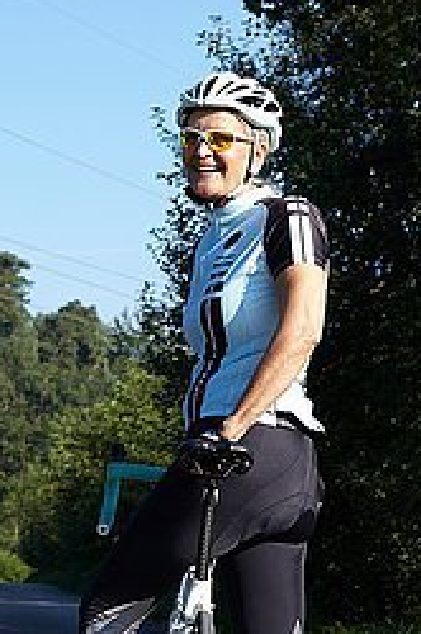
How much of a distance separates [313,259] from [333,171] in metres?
13.8

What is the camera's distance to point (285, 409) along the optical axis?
5433 mm

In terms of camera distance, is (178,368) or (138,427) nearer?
(178,368)

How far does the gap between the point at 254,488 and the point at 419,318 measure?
41.4 ft

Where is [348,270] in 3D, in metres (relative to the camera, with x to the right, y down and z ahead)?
(1.31, -0.44, 20.18)

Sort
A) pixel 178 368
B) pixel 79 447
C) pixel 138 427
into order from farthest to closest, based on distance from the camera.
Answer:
pixel 79 447 → pixel 138 427 → pixel 178 368

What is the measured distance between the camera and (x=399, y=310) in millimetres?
18434

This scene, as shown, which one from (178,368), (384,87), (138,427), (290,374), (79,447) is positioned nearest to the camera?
(290,374)

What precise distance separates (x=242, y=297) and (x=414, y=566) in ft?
43.9

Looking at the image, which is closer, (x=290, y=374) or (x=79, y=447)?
(x=290, y=374)

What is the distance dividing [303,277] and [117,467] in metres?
0.77

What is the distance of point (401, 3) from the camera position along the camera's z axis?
54.4 feet

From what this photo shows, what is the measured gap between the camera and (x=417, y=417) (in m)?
17.3

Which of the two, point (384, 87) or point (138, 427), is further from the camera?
point (138, 427)

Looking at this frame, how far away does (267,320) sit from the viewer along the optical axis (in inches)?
216

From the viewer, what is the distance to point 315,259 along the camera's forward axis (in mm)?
5436

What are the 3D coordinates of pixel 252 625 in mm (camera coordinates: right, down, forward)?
(106, 782, 5428)

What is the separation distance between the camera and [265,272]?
5.50m

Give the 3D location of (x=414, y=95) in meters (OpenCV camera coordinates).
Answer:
(1.59, -1.73, 16.56)

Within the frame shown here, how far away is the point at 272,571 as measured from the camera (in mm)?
5425

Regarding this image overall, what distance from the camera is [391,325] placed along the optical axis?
62.5 feet

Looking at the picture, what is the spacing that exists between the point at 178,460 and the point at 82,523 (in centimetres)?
4979

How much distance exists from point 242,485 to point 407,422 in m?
12.5
